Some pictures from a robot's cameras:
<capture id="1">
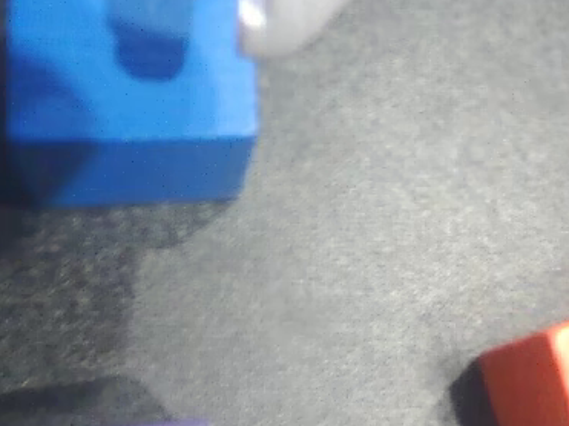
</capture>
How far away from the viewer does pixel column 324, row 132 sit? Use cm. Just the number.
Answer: 9.9
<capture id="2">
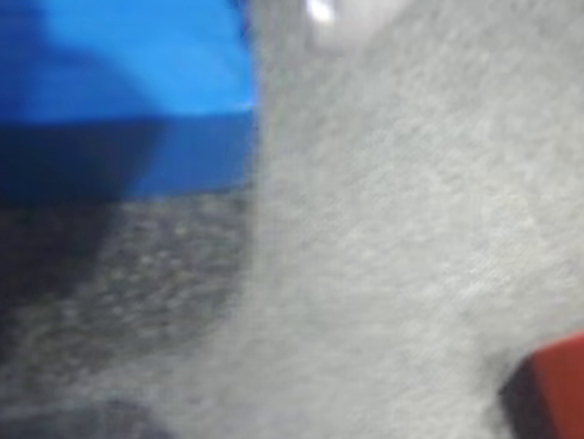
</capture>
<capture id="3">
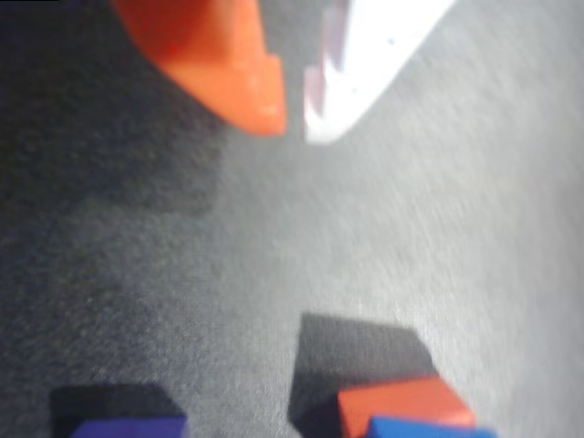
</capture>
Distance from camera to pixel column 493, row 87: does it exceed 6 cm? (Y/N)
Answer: Y
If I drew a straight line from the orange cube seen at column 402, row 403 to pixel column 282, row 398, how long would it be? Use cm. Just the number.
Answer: 2.7
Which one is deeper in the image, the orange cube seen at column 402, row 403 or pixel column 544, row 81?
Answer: pixel column 544, row 81
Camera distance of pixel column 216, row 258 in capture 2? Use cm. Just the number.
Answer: 8.5
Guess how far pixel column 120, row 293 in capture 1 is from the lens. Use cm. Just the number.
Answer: 9.3
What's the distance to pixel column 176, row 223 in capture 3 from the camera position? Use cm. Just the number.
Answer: 11.9
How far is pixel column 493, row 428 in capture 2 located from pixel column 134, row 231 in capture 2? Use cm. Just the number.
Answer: 3.5
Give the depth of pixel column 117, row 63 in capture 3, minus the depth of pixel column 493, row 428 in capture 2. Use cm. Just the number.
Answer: 3.0
